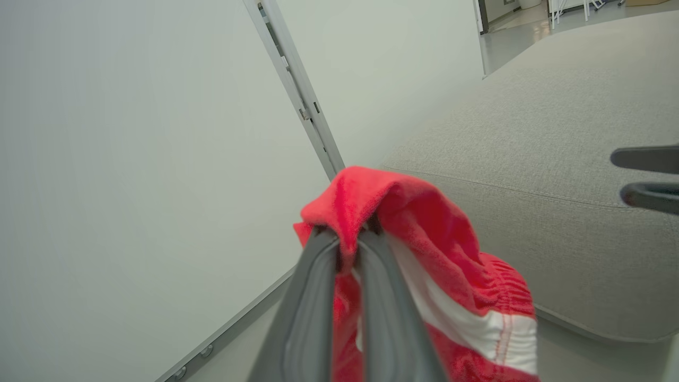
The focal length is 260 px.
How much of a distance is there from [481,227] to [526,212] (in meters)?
0.079

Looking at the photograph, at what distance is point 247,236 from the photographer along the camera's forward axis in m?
0.737

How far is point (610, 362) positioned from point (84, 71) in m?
1.115

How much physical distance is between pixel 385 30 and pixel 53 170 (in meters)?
0.975

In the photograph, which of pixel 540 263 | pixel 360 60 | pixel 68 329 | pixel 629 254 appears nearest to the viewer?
pixel 629 254

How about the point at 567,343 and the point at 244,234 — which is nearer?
the point at 567,343

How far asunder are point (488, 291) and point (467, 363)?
0.103ft

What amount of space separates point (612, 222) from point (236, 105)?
0.748 metres

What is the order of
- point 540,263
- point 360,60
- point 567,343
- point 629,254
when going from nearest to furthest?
point 629,254, point 540,263, point 567,343, point 360,60

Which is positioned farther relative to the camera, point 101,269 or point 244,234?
point 244,234

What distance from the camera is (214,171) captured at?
2.169ft

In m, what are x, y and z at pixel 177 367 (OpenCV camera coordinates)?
(-0.438, 0.502, 0.676)

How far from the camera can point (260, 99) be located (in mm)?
701

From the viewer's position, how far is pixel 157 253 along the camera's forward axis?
0.613 m

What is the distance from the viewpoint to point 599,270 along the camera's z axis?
12.86 inches

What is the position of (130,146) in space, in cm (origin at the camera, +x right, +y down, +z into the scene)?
(-45.7, -7.8, 55.4)

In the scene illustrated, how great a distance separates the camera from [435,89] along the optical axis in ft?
3.568

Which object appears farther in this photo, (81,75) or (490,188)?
(81,75)

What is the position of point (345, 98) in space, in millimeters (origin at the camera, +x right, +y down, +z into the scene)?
(18, -273, 850)

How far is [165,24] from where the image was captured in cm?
55.6

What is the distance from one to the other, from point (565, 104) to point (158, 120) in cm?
84.2

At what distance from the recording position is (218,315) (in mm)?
720

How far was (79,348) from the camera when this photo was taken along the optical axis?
54.5 centimetres
